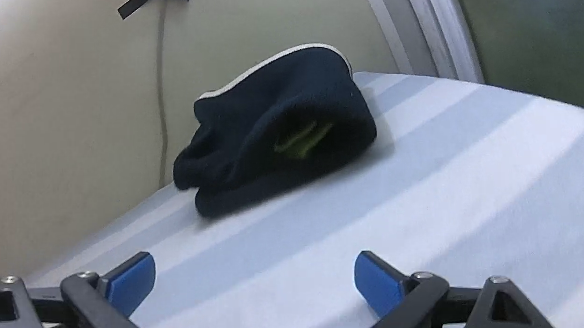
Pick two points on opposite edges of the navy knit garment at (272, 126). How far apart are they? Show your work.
Physical size ≈ 17.2 cm
Endpoints: (173, 171), (358, 89)
Size in the image = √((358 - 173)² + (171 - 89)²) = 202 px
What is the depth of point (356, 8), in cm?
48.1
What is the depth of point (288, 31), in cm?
47.9
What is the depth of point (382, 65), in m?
0.520
